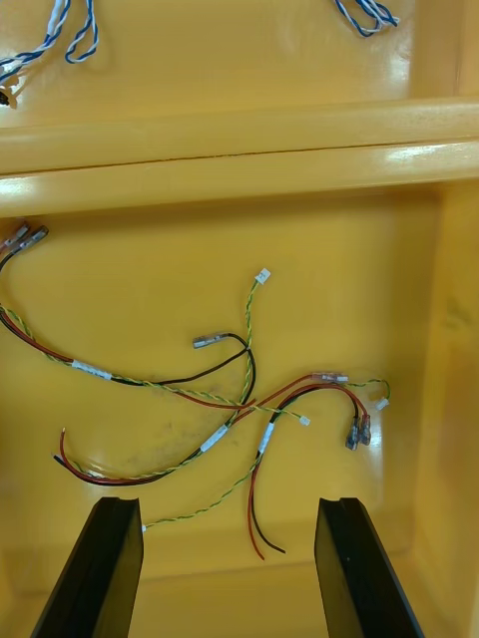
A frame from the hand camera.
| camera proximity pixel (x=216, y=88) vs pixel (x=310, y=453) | pixel (x=216, y=88) |
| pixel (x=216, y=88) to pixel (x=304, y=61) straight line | 46 mm |
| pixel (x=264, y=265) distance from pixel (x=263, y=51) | 107 mm |
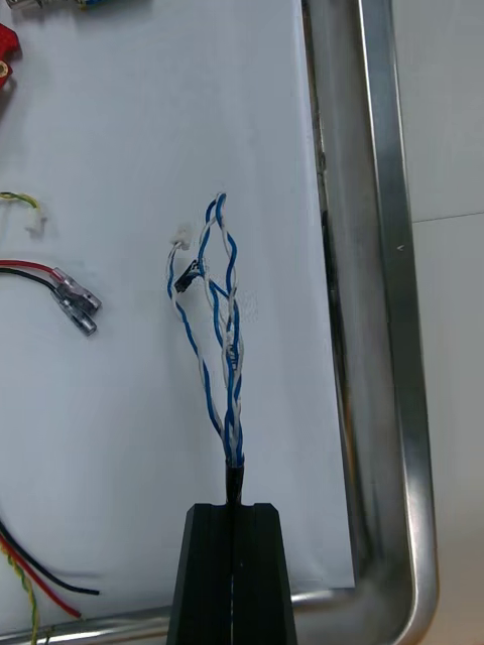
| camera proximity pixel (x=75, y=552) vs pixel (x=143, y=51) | pixel (x=143, y=51) |
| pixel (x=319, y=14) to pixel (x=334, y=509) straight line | 202 mm |
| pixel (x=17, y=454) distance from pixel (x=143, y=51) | 170 mm |
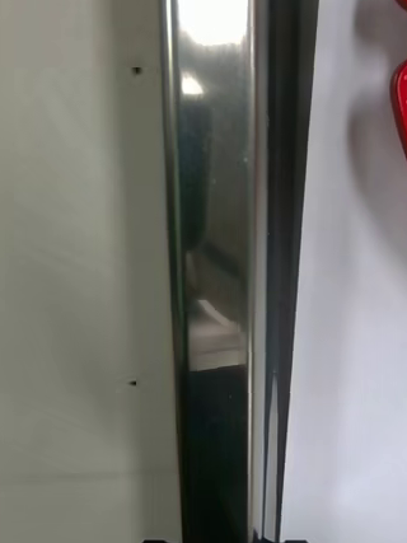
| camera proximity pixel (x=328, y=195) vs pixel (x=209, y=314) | pixel (x=209, y=314) |
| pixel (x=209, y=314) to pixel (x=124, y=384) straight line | 47 mm |
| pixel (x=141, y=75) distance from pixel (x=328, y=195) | 43 mm |
